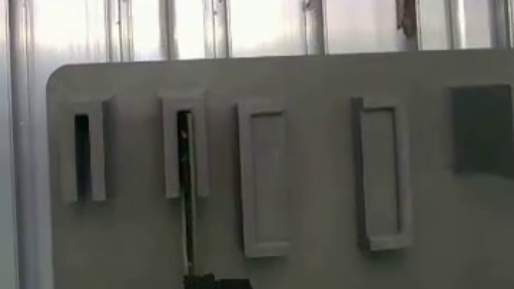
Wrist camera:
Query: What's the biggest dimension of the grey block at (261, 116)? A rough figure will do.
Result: 2 in.
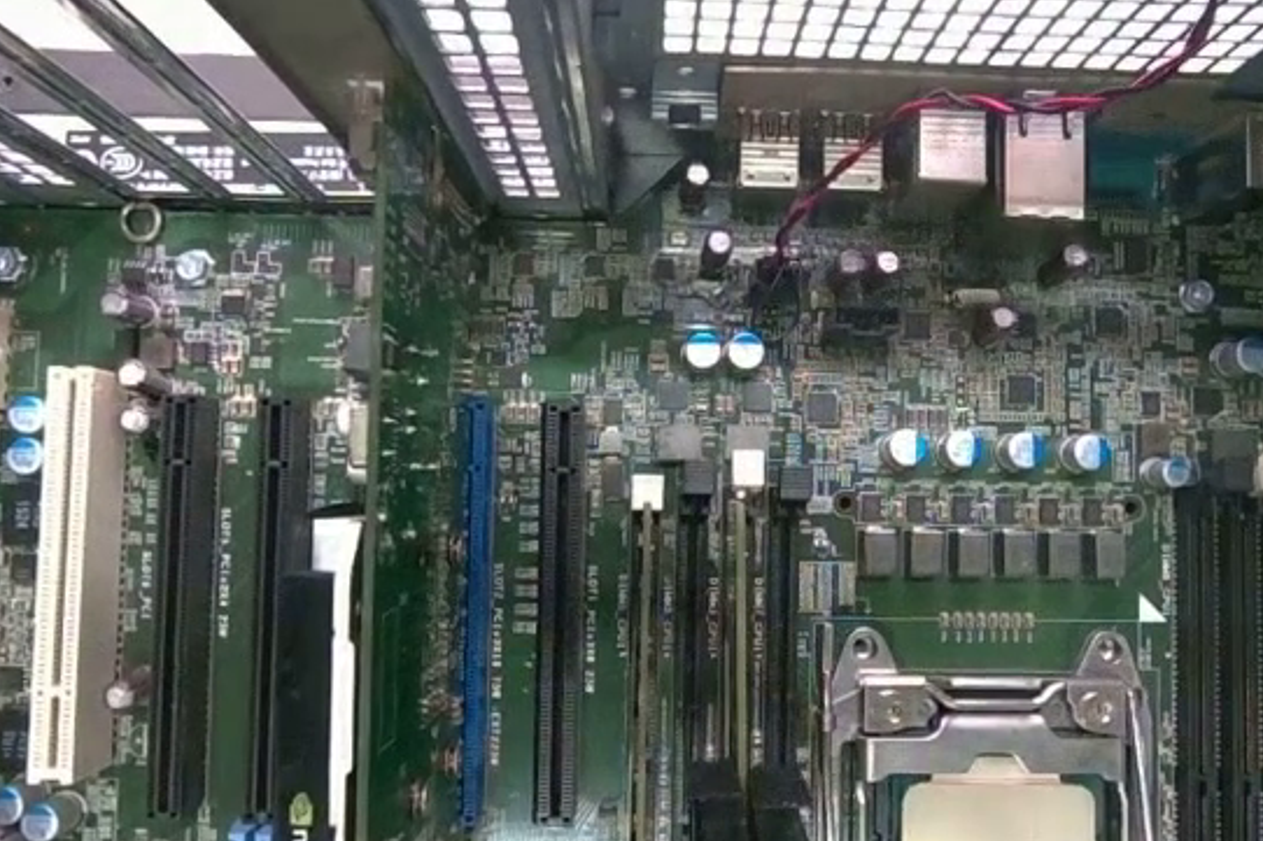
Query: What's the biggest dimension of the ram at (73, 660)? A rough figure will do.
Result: 3 in.
